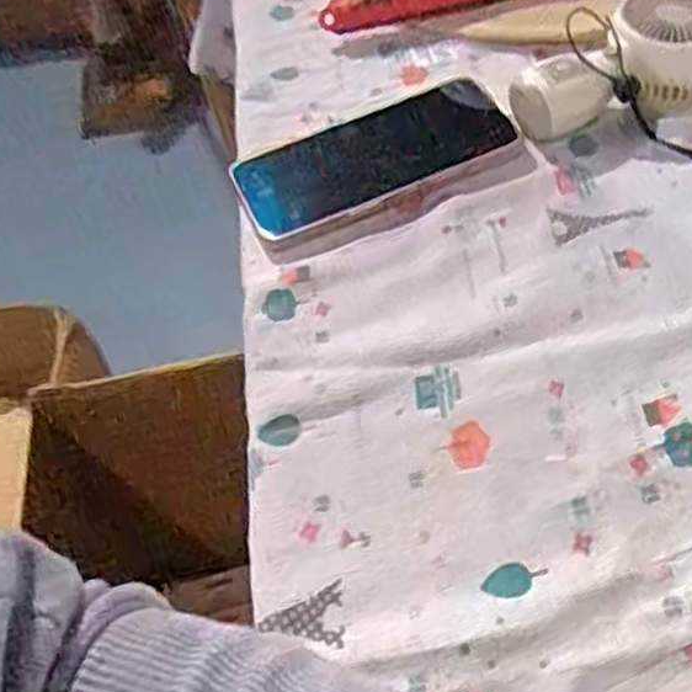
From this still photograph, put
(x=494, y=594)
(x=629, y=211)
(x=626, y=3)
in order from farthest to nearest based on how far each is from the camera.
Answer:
1. (x=626, y=3)
2. (x=629, y=211)
3. (x=494, y=594)

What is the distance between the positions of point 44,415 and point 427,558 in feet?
2.023

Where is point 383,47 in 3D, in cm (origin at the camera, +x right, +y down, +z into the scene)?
(2.5, -19.5, 59.0)

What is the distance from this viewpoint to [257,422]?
16.26 inches

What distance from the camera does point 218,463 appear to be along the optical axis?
3.140 ft

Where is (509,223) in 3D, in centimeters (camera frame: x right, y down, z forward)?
(8.5, -6.4, 46.7)

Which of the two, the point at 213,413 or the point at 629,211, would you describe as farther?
the point at 213,413

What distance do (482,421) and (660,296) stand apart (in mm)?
111

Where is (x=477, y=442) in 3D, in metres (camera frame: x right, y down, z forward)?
(0.056, 0.041, 0.386)

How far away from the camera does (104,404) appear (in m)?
0.890

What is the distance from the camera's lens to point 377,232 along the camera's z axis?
0.477 meters

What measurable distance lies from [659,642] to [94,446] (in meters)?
0.699

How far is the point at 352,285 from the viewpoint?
0.457 meters

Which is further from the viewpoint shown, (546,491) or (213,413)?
(213,413)

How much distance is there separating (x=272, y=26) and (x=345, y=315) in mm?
280

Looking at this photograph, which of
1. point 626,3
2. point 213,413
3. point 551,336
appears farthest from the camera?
point 213,413

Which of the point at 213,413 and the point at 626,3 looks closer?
the point at 626,3

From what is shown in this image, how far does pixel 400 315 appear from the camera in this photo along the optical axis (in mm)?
437

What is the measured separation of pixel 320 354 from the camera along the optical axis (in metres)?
0.431

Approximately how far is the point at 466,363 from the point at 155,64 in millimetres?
1212

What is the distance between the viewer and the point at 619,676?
0.313m

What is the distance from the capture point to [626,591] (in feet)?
1.082

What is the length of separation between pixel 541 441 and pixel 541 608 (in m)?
0.076
